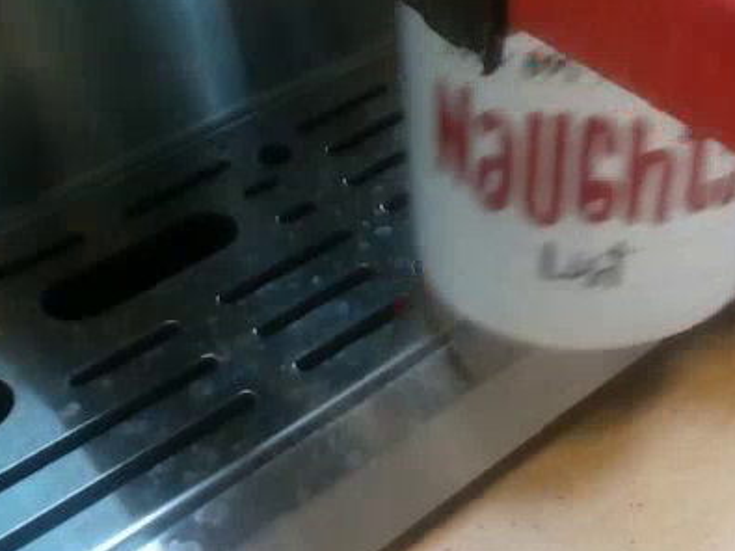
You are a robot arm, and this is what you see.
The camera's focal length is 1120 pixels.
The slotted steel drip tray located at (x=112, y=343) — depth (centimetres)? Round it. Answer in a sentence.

The slotted steel drip tray located at (x=112, y=343) has a depth from the camera of 26 cm.

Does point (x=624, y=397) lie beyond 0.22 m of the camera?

yes

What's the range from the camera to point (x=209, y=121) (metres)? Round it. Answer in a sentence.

Point (x=209, y=121) appears at a camera distance of 0.33 m.

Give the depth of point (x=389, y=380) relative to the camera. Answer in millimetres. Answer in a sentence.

From the lens, point (x=389, y=380) is about 257 mm away.

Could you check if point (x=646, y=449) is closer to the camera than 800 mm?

yes

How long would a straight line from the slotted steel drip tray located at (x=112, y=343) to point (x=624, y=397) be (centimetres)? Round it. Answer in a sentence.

The estimated distance from point (x=624, y=397) to the slotted steel drip tray located at (x=112, y=343) is 15 cm.

